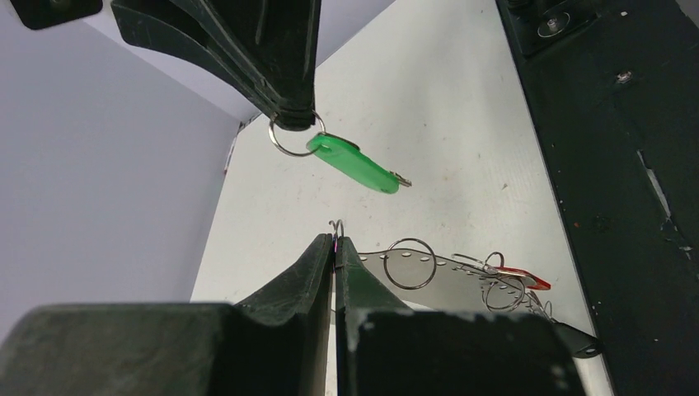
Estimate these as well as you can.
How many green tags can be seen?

There is one green tag.

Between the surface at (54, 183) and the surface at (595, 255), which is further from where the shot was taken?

The surface at (54, 183)

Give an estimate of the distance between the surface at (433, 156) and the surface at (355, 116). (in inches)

Approx. 8.0 inches

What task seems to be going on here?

Handling tagged key rings

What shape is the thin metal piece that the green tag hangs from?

A ring

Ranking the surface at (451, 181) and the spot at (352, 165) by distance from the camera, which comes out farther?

The surface at (451, 181)

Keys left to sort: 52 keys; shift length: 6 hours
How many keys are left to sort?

52 keys

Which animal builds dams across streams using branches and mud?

The beaver

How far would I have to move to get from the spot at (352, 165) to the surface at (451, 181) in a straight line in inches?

Approx. 10.2 inches

